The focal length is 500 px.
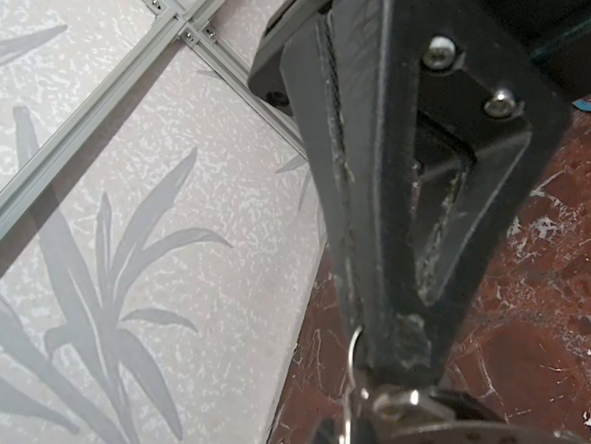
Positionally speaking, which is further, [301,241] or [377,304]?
[301,241]

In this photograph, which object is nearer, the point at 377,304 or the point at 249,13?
the point at 377,304

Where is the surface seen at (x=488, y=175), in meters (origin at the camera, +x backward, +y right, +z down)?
(-0.118, 0.048, -0.011)

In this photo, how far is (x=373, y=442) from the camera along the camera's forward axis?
0.088 metres

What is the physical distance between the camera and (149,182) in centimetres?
69.7

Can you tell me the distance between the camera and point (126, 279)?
64.2 centimetres

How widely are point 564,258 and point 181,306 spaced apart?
46.4cm

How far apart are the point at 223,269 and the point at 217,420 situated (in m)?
0.182

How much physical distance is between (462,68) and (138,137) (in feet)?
2.150

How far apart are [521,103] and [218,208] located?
2.187ft

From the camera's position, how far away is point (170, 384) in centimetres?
64.0

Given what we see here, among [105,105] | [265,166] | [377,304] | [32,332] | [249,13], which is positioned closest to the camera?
[377,304]

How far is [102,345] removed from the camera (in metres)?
0.604

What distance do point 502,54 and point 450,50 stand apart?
0.053 feet

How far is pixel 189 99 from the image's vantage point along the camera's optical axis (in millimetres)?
777

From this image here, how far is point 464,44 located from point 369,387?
0.230 ft

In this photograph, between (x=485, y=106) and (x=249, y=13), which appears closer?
(x=485, y=106)

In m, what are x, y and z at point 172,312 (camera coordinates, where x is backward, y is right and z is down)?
(-0.667, -0.151, 0.103)

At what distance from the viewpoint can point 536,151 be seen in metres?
0.115

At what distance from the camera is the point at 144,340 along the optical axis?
636 mm

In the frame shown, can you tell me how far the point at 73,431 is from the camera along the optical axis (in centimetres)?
56.4

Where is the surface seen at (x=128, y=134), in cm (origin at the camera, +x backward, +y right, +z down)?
(-69.5, -22.3, -11.5)

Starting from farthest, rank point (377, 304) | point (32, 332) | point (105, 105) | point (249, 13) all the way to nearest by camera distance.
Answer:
point (249, 13) > point (105, 105) > point (32, 332) > point (377, 304)
